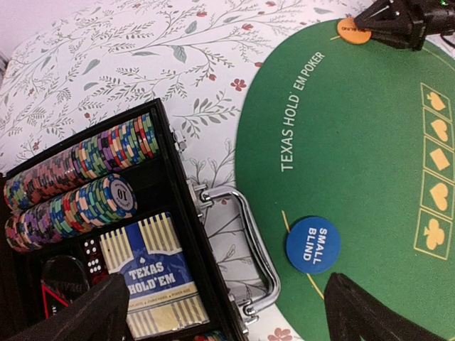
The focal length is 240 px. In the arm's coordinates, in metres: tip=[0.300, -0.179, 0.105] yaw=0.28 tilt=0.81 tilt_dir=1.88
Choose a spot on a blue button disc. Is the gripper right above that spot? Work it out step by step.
Blue button disc: at (313, 243)
Spot straight below the gripper: (231, 273)
Error right in the image ≈ 0.070 m
Error up in the image ≈ 0.023 m
Image right, in the arm's axes = (cos(yaw), sin(yaw)) = (cos(0.28), sin(0.28)) = (0.961, 0.276)
Image up, in the arm's axes = (-sin(yaw), cos(yaw)) = (-0.276, 0.961)
Move = error right * image right + error up * image up = 0.070 * (0.961, 0.276) + 0.023 * (-0.276, 0.961) = (0.061, 0.041) m
New position = tip + move = (0.300, -0.179) + (0.061, 0.041) = (0.361, -0.138) m
Distance to move = sqrt(0.061^2 + 0.041^2) = 0.073 m
Lined up (within 0.02 m)? 0.073 >= 0.02, so no
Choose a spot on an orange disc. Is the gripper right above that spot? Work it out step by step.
Orange disc: at (352, 35)
Spot straight below the gripper: (231, 273)
Error right in the image ≈ 0.171 m
Error up in the image ≈ 0.282 m
Image right, in the arm's axes = (cos(yaw), sin(yaw)) = (cos(0.28), sin(0.28)) = (0.961, 0.276)
Image up, in the arm's axes = (-sin(yaw), cos(yaw)) = (-0.276, 0.961)
Move = error right * image right + error up * image up = 0.171 * (0.961, 0.276) + 0.282 * (-0.276, 0.961) = (0.086, 0.318) m
New position = tip + move = (0.300, -0.179) + (0.086, 0.318) = (0.386, 0.139) m
Distance to move = sqrt(0.086^2 + 0.318^2) = 0.329 m
Lined up (within 0.02 m)? 0.329 >= 0.02, so no
